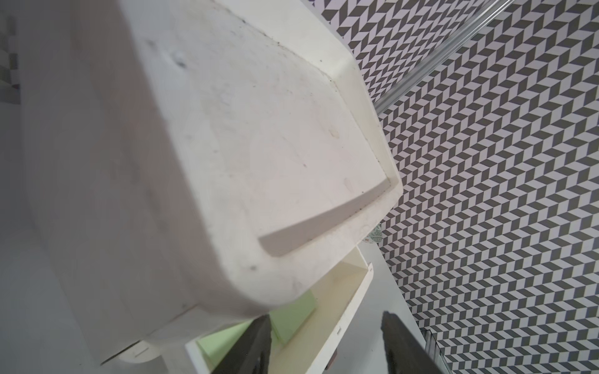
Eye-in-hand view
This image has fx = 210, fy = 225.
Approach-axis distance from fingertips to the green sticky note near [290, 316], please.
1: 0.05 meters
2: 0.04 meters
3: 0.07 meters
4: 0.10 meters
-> 4
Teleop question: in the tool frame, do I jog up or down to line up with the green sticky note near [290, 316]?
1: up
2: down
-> 2
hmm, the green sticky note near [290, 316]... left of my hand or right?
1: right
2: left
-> 2
